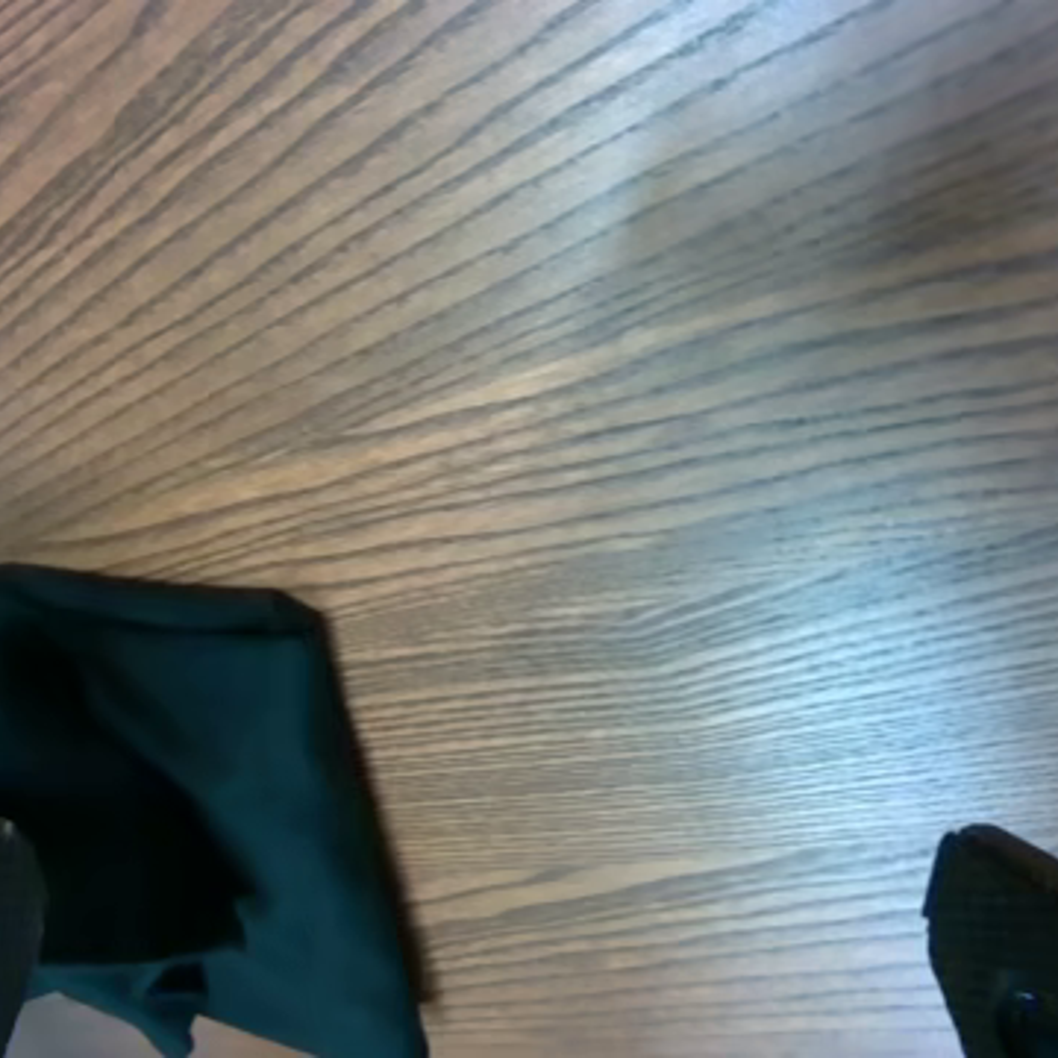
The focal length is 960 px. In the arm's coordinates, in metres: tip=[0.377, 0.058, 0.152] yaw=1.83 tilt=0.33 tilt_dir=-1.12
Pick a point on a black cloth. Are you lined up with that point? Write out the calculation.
Black cloth: pixel (110, 709)
Where the gripper would land: (699, 374)
Error right in the picture ≈ -0.185 m
Error up in the picture ≈ -0.139 m
Picture right, in the arm's axes = (cos(yaw), sin(yaw)) = (cos(1.83), sin(1.83)) = (-0.256, 0.967)
Picture up, in the arm's axes = (-sin(yaw), cos(yaw)) = (-0.967, -0.256)
Move = error right × picture right + error up × picture up = -0.185 × (-0.256, 0.967) + (-0.139) × (-0.967, -0.256) = (0.182, -0.143) m
Goal = tip + move = (0.377, 0.058) + (0.182, -0.143) = (0.559, -0.085) m
Length of the move = √(0.182² + (-0.143)²) = 0.231 m
Lined up (within 0.02 m)? 0.231 ≥ 0.02, so no
